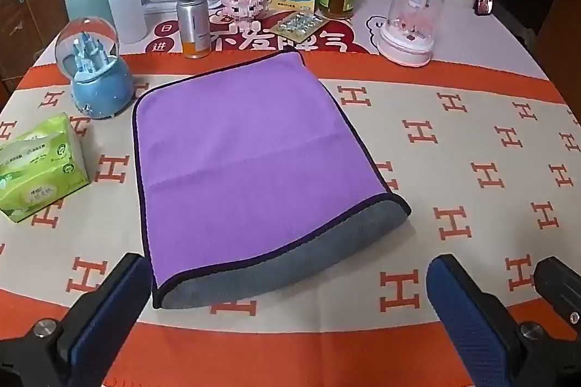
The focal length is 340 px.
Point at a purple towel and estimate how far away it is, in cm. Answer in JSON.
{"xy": [244, 169], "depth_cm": 41.1}
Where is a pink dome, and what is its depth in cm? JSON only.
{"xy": [414, 22], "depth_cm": 51.6}
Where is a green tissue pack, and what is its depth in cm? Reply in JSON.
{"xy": [39, 169], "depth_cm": 32.9}
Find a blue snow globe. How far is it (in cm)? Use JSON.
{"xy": [96, 76], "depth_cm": 41.1}
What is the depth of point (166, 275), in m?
0.33
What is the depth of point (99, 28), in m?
0.39
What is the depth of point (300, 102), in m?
0.48
